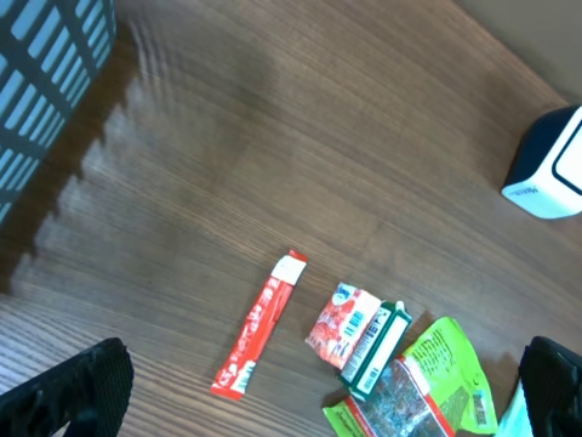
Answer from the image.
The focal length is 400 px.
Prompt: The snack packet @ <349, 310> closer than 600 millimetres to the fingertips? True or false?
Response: True

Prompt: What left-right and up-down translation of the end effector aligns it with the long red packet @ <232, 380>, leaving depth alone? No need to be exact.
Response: Left: 91 millimetres and down: 230 millimetres

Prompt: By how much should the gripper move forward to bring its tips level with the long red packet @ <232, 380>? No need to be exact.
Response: About 197 millimetres

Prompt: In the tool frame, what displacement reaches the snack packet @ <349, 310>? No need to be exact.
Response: Right: 20 millimetres, down: 168 millimetres and forward: 225 millimetres

